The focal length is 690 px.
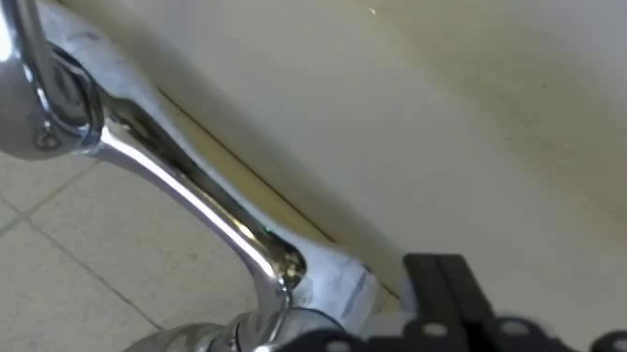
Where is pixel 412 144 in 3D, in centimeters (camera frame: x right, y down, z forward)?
(6.2, -2.0, 43.9)

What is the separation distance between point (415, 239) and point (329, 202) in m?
0.055

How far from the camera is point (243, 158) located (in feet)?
1.228

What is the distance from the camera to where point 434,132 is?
46.0 centimetres

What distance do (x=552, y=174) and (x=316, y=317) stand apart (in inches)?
13.39

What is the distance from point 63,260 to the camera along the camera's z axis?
0.919ft

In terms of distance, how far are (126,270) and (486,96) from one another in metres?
0.291

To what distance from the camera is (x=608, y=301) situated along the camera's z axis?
1.488 feet

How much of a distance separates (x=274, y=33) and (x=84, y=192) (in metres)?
0.166

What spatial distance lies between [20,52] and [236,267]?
7.91 inches

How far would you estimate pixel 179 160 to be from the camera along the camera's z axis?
0.210 m

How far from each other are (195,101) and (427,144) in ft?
0.516

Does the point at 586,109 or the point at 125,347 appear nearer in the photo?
the point at 125,347

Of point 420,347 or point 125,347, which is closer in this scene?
point 420,347

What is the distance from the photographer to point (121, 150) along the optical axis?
8.00 inches

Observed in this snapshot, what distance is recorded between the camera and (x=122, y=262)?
11.79 inches

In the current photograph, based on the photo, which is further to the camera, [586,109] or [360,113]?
[586,109]

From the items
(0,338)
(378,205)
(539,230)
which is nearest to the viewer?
(0,338)

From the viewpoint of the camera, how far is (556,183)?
493mm

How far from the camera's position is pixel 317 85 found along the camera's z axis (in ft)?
1.370

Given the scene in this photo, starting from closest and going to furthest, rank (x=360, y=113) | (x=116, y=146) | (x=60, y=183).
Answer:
(x=116, y=146) < (x=60, y=183) < (x=360, y=113)

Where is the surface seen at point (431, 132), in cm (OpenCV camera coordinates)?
(7.8, -2.8, 45.8)

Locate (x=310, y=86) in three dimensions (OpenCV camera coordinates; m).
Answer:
(-0.002, -0.052, 0.413)
